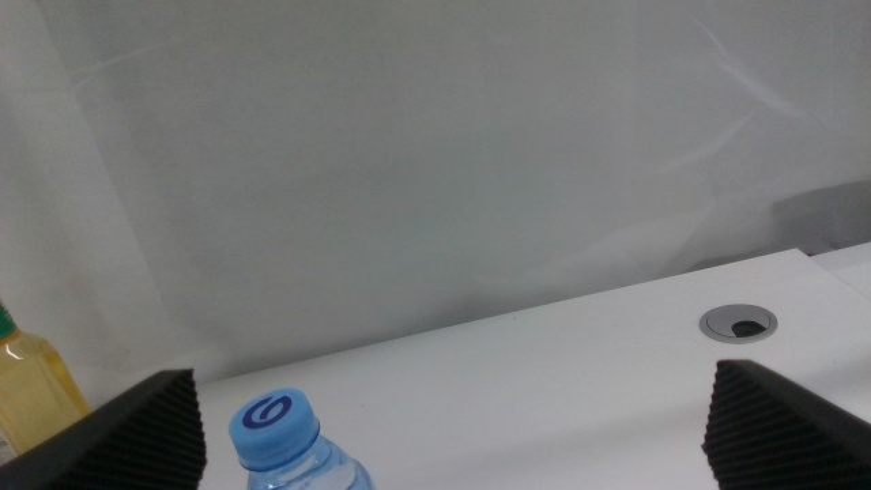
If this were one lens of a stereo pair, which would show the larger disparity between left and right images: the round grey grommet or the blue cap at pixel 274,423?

The blue cap

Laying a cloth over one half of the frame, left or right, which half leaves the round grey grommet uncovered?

Left

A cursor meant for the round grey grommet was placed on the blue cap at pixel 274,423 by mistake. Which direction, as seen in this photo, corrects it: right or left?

Right

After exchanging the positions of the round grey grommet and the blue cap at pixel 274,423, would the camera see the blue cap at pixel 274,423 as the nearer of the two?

No

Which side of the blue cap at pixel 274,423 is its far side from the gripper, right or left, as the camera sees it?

Left

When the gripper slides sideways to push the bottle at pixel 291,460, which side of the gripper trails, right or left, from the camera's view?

Right

